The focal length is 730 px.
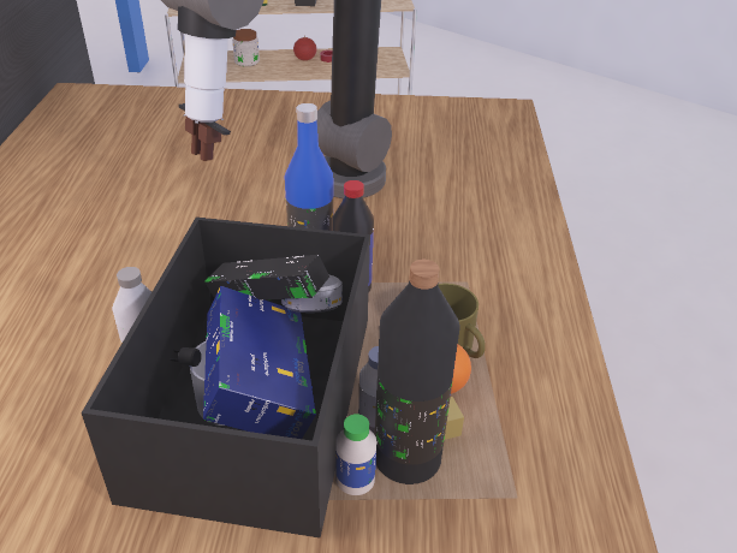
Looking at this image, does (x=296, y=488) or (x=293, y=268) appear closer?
(x=296, y=488)

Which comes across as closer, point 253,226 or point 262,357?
point 262,357

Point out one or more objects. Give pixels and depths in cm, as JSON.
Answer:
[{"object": "bottle", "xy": [355, 456], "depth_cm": 85.9}, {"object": "box", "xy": [272, 278], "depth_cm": 94.5}]

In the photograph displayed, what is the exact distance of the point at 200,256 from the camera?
108.9 cm

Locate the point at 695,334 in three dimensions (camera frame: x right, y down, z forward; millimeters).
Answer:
(1004, 179, 2290)

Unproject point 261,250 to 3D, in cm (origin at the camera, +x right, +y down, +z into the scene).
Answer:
(-15.9, -3.8, 108.3)

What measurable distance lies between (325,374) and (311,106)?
39.1 cm

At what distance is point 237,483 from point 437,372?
10.10 inches

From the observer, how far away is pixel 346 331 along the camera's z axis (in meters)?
0.893

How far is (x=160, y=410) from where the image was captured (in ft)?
3.261

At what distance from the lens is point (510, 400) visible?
103.4cm

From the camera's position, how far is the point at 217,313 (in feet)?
3.068

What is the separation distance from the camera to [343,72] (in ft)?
4.275

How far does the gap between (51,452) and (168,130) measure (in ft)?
2.924

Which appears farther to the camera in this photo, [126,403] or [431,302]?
[126,403]

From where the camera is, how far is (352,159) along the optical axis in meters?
1.368

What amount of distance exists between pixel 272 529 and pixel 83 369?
396 mm

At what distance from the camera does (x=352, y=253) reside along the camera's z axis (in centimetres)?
106.1
